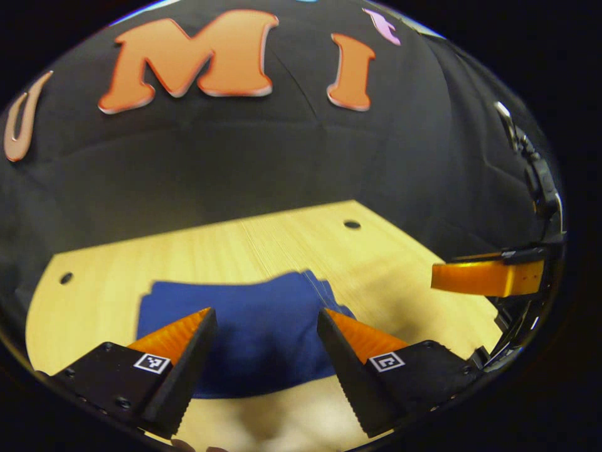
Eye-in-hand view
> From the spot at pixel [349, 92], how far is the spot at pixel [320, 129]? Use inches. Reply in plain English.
roughly 6.9 in
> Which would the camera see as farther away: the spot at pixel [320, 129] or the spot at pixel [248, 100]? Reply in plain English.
The farther one is the spot at pixel [320, 129].
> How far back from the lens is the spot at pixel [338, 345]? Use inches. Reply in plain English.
Approximately 3.9 in.
